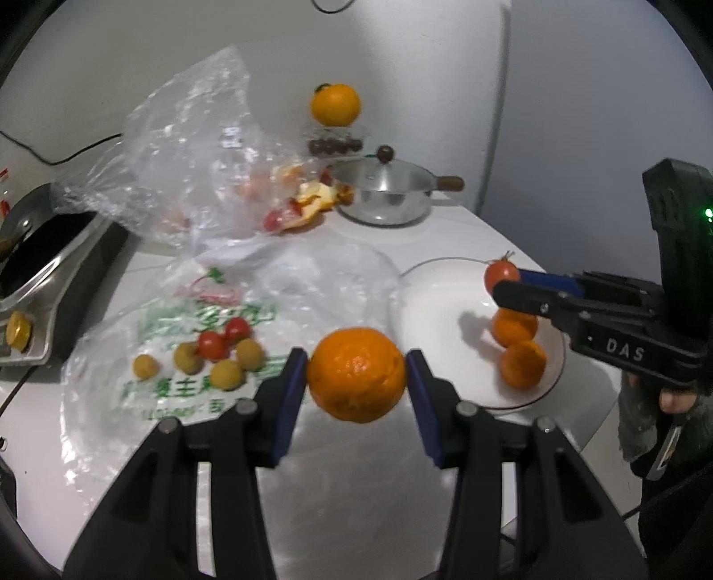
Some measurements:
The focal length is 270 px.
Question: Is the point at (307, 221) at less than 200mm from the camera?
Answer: no

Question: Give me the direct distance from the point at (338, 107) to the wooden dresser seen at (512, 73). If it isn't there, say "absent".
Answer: absent

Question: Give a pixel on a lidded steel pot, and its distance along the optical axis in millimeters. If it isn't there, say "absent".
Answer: (383, 192), 350mm

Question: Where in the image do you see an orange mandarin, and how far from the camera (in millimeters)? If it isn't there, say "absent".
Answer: (357, 374), 102mm

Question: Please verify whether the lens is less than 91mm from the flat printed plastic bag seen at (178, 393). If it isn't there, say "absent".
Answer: no

